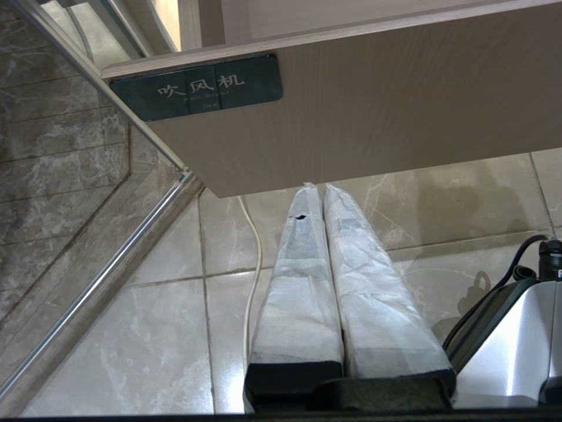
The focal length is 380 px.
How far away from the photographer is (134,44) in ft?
1.691

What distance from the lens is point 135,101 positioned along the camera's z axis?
0.237 m

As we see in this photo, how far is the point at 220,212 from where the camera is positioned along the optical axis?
2.141 feet

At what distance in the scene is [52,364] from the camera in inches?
22.42

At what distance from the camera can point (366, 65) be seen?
22.6 cm

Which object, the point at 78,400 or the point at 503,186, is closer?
the point at 78,400

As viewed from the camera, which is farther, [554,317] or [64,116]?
[64,116]

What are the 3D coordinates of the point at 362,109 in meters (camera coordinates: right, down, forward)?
(0.058, -0.073, 0.276)

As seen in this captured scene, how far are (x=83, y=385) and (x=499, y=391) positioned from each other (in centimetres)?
56.5

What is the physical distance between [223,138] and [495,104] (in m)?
0.218

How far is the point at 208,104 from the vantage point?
0.250m

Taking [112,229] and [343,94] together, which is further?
[112,229]

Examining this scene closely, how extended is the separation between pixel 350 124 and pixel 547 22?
133 mm

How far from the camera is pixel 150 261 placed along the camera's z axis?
24.51 inches

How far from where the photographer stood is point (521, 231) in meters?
0.605

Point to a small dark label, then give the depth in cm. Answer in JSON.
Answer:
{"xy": [196, 87], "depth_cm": 23.2}

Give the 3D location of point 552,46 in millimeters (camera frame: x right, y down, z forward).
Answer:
(166, -100, 231)
